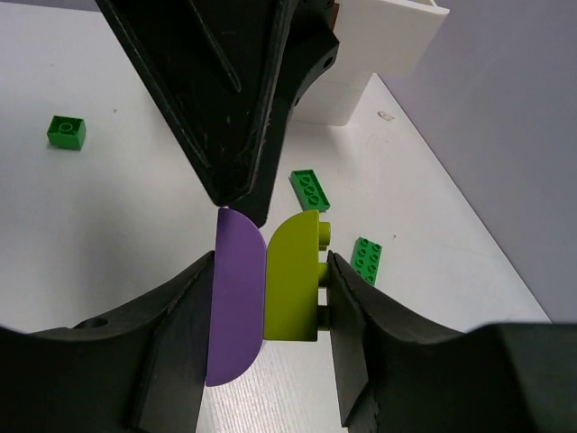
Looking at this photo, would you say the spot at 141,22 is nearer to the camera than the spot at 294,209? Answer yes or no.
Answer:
yes
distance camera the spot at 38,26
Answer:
529 millimetres
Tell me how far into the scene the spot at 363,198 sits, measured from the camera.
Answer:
498 millimetres
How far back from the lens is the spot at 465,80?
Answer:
537 millimetres
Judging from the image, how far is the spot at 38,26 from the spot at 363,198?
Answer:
551 millimetres
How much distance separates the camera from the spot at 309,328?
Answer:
123 millimetres
